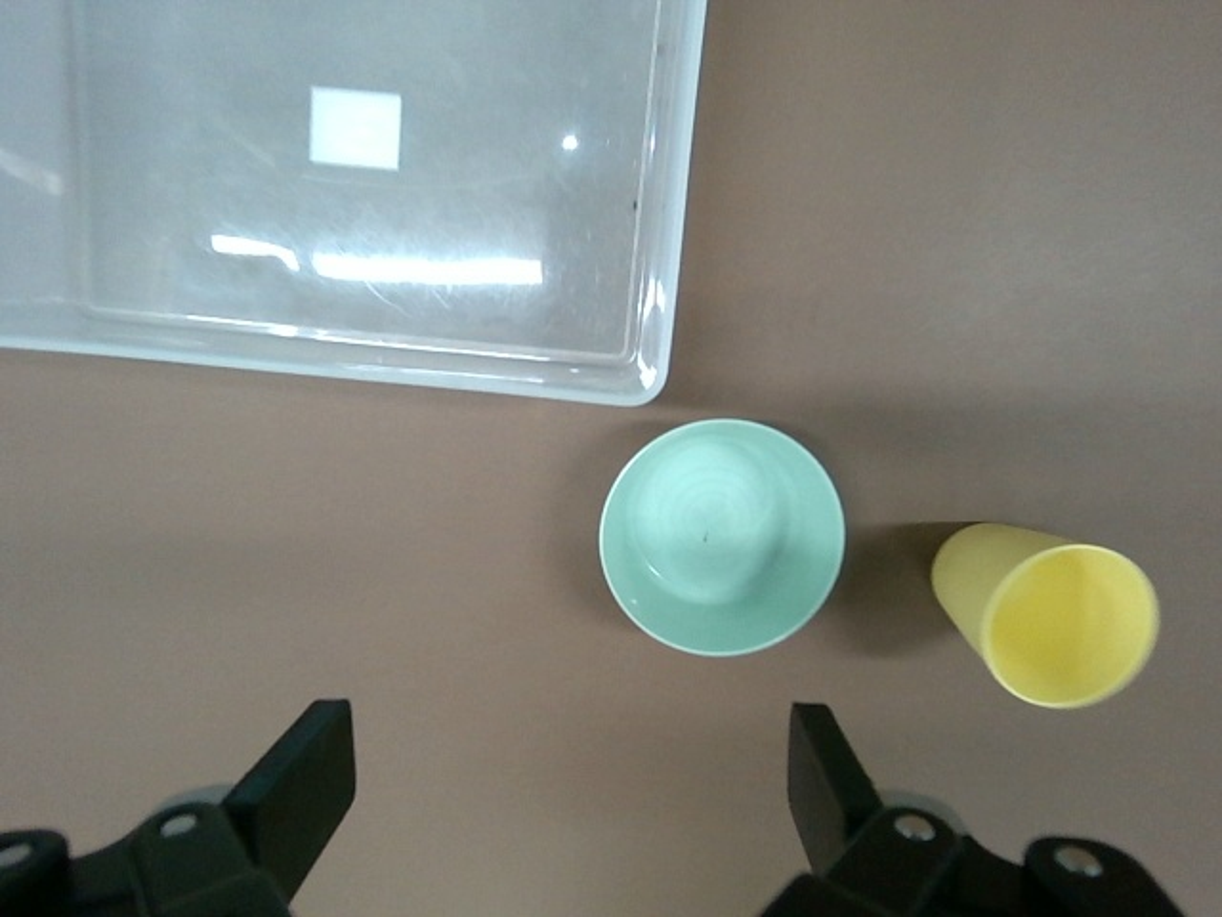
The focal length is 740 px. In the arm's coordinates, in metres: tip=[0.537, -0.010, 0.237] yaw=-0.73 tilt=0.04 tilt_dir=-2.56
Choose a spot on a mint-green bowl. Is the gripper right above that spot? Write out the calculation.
Mint-green bowl: pixel (722, 516)
Spot straight below the gripper: (601, 534)
Error right in the picture ~ 0.066 m
Error up in the picture ~ 0.003 m
Picture right, in the arm's axes = (cos(yaw), sin(yaw)) = (cos(-0.73), sin(-0.73)) = (0.745, -0.667)
Picture up, in the arm's axes = (-sin(yaw), cos(yaw)) = (0.667, 0.745)
Move = error right * picture right + error up * picture up = 0.066 * (0.745, -0.667) + 0.003 * (0.667, 0.745) = (0.051, -0.042) m
New position = tip + move = (0.537, -0.010) + (0.051, -0.042) = (0.588, -0.052) m
Distance to move = sqrt(0.051**2 + (-0.042)**2) = 0.066 m
Lined up (within 0.02 m)? 0.066 >= 0.02, so no
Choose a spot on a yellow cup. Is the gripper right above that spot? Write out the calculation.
Yellow cup: pixel (1058, 616)
Spot straight below the gripper: (601, 534)
Error right in the picture ~ 0.231 m
Error up in the picture ~ -0.044 m
Picture right, in the arm's axes = (cos(yaw), sin(yaw)) = (cos(-0.73), sin(-0.73)) = (0.745, -0.667)
Picture up, in the arm's axes = (-sin(yaw), cos(yaw)) = (0.667, 0.745)
Move = error right * picture right + error up * picture up = 0.231 * (0.745, -0.667) + (-0.044) * (0.667, 0.745) = (0.143, -0.187) m
New position = tip + move = (0.537, -0.010) + (0.143, -0.187) = (0.680, -0.197) m
Distance to move = sqrt(0.143**2 + (-0.187)**2) = 0.235 m
Lined up (within 0.02 m)? 0.235 >= 0.02, so no
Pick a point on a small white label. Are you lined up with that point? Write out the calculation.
Small white label: pixel (354, 123)
Spot straight below the gripper: (601, 534)
Error right in the picture ~ -0.121 m
Error up in the picture ~ 0.210 m
Picture right, in the arm's axes = (cos(yaw), sin(yaw)) = (cos(-0.73), sin(-0.73)) = (0.745, -0.667)
Picture up, in the arm's axes = (-sin(yaw), cos(yaw)) = (0.667, 0.745)
Move = error right * picture right + error up * picture up = -0.121 * (0.745, -0.667) + 0.210 * (0.667, 0.745) = (0.050, 0.237) m
New position = tip + move = (0.537, -0.010) + (0.050, 0.237) = (0.587, 0.227) m
Distance to move = sqrt(0.050**2 + 0.237**2) = 0.242 m
Lined up (within 0.02 m)? 0.242 >= 0.02, so no
